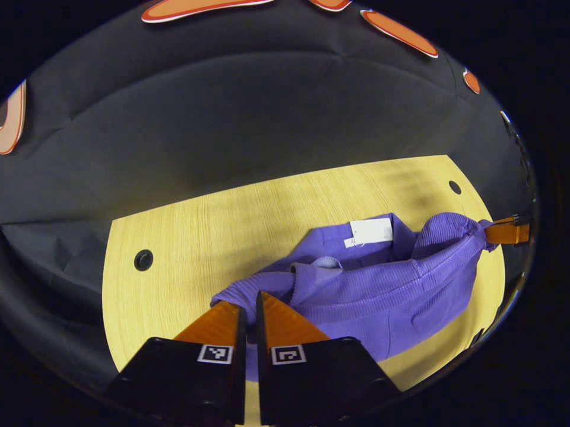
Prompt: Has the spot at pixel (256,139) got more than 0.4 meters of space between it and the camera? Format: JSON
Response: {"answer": false}

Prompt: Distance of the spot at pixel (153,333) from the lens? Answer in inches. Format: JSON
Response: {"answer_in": 9.0}

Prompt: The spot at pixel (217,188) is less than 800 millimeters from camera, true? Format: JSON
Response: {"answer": true}

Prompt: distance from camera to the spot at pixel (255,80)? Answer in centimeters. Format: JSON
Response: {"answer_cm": 17.9}

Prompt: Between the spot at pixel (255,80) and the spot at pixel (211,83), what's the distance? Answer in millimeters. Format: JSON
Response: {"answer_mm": 53}

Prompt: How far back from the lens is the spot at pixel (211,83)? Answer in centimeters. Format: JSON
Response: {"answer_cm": 16.5}

